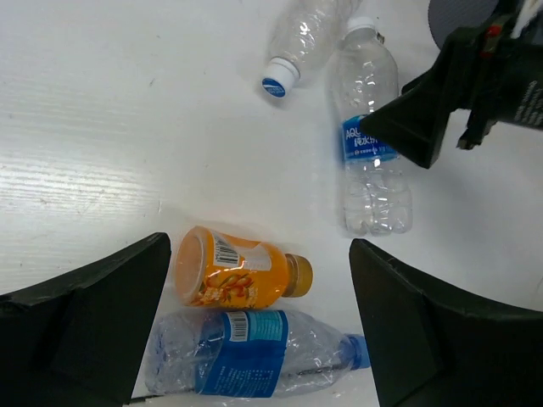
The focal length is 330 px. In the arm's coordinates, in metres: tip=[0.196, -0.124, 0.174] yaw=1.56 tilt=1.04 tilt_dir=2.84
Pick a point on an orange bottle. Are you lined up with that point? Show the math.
Orange bottle: at (242, 275)
Where the gripper would land if lowered straight down: (199, 240)
Offset right in the image ≈ 0.029 m
Offset up in the image ≈ -0.026 m
Image right, in the arm's axes = (cos(yaw), sin(yaw)) = (cos(1.56), sin(1.56)) = (0.011, 1.000)
Image up, in the arm's axes = (-sin(yaw), cos(yaw)) = (-1.000, 0.011)
Move = offset right × image right + offset up × image up = 0.029 × (0.011, 1.000) + (-0.026) × (-1.000, 0.011) = (0.026, 0.029) m
New position = tip + move = (0.196, -0.124) + (0.026, 0.029) = (0.222, -0.095) m
Distance to move = √(0.026² + 0.029²) = 0.039 m
Lined up (within 0.02 m)? 0.039 ≥ 0.02, so no
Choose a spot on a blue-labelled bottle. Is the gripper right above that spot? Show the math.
Blue-labelled bottle: at (254, 365)
Where the gripper would land if lowered straight down: (199, 240)
Offset right in the image ≈ 0.050 m
Offset up in the image ≈ -0.101 m
Image right, in the arm's axes = (cos(yaw), sin(yaw)) = (cos(1.56), sin(1.56)) = (0.011, 1.000)
Image up, in the arm's axes = (-sin(yaw), cos(yaw)) = (-1.000, 0.011)
Move = offset right × image right + offset up × image up = 0.050 × (0.011, 1.000) + (-0.101) × (-1.000, 0.011) = (0.102, 0.049) m
New position = tip + move = (0.196, -0.124) + (0.102, 0.049) = (0.298, -0.075) m
Distance to move = √(0.102² + 0.049²) = 0.113 m
Lined up (within 0.02 m)? 0.113 ≥ 0.02, so no
